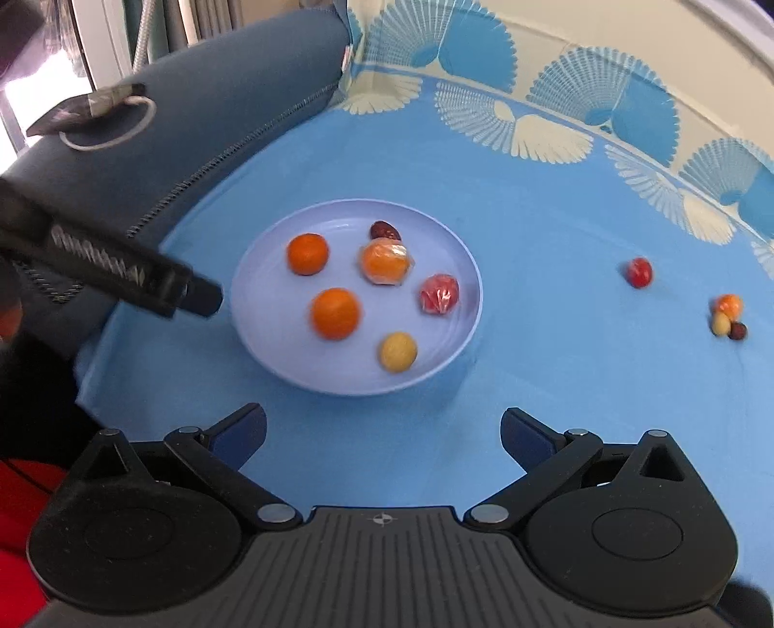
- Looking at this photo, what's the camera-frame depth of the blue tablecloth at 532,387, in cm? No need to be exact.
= 25
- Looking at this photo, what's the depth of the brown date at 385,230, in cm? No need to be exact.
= 32
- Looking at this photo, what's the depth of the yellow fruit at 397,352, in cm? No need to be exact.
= 24
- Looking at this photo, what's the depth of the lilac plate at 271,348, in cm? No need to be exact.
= 26
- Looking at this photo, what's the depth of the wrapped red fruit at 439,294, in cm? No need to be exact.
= 27
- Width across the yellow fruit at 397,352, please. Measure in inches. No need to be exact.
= 1
